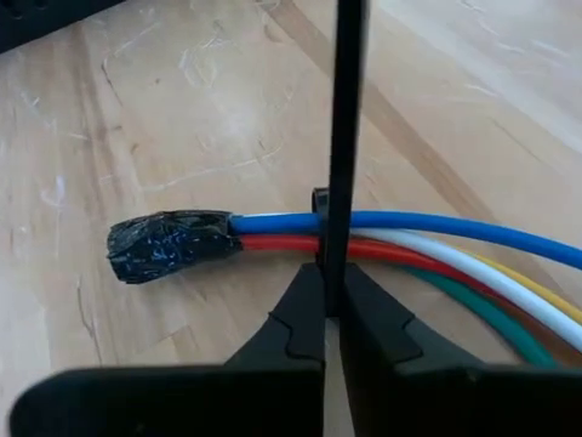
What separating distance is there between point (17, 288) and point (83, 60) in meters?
0.130

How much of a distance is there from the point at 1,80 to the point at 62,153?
0.282 feet

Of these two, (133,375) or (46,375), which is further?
(46,375)

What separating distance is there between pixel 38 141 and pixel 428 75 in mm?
173

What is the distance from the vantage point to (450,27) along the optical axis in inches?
6.50

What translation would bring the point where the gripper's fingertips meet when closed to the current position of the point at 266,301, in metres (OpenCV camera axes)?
(-0.020, 0.007, 0.009)

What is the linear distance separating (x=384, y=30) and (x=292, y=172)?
0.280 ft

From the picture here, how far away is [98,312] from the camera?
12.7cm

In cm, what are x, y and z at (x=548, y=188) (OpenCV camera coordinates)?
(8.0, -0.9, 11.9)

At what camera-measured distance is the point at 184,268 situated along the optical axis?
12.9 centimetres

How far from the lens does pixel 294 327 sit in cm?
6.9

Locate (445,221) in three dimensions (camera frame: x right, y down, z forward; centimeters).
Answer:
(4.3, 0.1, 10.8)

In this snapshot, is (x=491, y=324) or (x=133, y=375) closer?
(x=133, y=375)

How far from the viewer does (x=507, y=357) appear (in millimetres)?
96

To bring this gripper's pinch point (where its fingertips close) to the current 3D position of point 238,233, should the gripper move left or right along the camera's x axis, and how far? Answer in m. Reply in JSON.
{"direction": "left", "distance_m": 0.028}

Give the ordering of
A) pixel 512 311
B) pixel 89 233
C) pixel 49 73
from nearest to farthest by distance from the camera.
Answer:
pixel 512 311 → pixel 89 233 → pixel 49 73

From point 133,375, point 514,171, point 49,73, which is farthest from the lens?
point 49,73

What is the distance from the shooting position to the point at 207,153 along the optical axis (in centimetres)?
15.4

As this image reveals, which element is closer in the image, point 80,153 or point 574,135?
point 574,135

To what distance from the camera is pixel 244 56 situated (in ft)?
0.599

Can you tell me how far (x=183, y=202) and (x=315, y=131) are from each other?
0.056 metres

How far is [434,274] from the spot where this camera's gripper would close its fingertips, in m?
0.029

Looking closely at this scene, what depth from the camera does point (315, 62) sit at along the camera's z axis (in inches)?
6.70

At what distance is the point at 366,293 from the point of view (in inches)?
3.29

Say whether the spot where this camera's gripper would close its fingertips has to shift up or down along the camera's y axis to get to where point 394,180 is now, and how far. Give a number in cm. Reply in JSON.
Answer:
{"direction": "up", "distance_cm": 3.1}

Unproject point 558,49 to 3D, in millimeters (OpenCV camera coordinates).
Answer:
(103, -65, 147)
